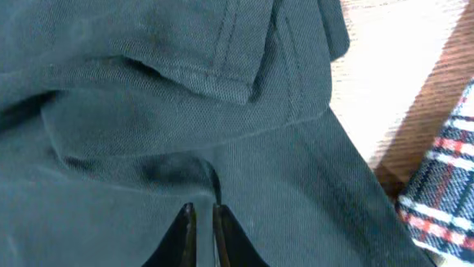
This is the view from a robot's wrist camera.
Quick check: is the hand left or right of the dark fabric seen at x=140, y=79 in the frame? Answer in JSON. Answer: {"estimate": "right"}
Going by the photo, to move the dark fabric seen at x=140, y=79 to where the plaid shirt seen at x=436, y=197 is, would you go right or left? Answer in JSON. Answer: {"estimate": "right"}
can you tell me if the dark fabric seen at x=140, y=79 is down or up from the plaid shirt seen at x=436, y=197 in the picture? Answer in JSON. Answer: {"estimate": "up"}
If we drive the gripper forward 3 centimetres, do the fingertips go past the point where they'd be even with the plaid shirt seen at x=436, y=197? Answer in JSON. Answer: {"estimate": true}
